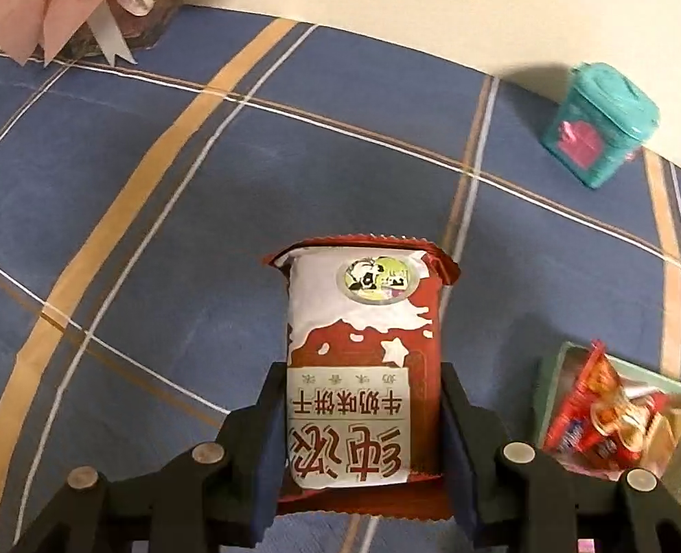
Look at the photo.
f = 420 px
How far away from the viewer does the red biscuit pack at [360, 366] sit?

10.3 cm, roughly.

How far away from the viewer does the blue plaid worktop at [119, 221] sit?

27.6 cm, roughly.

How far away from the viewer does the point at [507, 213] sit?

30.5 cm, roughly.

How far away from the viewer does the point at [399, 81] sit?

36.7 cm, roughly.

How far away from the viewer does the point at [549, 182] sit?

32.7 cm, roughly.

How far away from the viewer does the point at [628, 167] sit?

35.6 cm, roughly.

